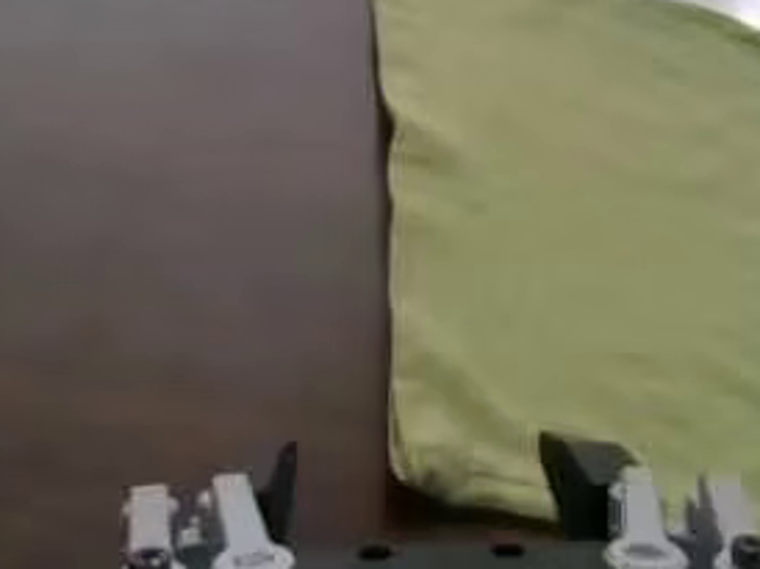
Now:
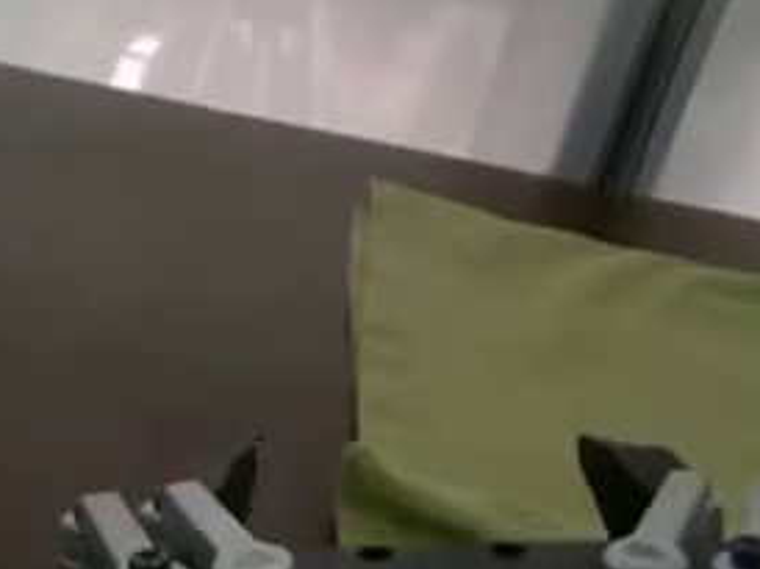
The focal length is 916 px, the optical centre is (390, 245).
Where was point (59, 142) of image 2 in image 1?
out of view
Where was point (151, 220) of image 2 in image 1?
out of view
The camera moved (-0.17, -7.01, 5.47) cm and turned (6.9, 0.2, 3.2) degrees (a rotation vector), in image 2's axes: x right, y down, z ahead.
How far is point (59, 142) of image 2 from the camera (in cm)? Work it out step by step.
Same point in image 1: out of view, so can't triangulate
Depth by eye ≈ 44.9 cm
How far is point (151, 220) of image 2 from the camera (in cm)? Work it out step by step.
Same point in image 1: out of view, so can't triangulate
Depth by eye ≈ 41.3 cm
